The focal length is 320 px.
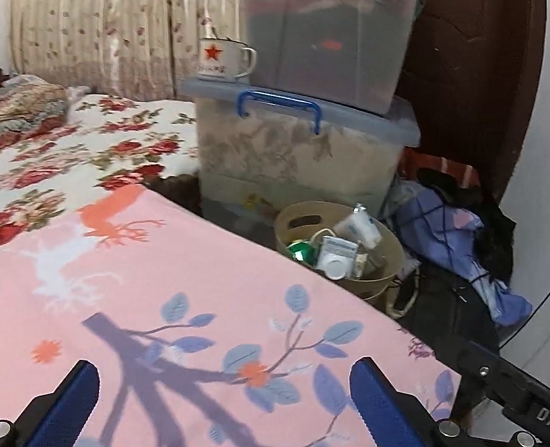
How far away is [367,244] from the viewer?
0.485 meters

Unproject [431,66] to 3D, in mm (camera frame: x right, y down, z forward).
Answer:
(679, -689, 1103)

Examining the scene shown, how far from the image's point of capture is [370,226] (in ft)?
1.591

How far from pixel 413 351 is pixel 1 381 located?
0.426 metres

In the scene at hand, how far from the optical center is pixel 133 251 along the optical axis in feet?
1.260

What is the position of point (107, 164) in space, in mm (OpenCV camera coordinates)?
(-452, -180, 778)

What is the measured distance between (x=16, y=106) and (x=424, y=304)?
1.799 metres

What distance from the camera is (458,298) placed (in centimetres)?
70.4

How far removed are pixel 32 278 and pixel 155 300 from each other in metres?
0.183

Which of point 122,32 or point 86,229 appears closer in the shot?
point 86,229

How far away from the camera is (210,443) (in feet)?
0.630

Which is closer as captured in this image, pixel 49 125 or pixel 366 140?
pixel 366 140

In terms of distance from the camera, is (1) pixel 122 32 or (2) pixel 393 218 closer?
(2) pixel 393 218

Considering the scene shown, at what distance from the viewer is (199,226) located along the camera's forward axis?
1.463 ft

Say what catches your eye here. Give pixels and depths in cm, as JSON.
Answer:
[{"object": "tan round trash basket", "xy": [386, 241], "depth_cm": 53.4}, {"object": "star mug", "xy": [222, 57], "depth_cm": 54.4}, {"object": "sponge pack", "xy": [363, 227], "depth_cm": 48.3}, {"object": "pink cover", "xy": [158, 324], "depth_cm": 28.6}]

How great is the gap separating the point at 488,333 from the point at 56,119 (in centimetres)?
180.6

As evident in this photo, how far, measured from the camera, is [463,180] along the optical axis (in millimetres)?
1064

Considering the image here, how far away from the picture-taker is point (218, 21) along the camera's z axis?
108.6cm
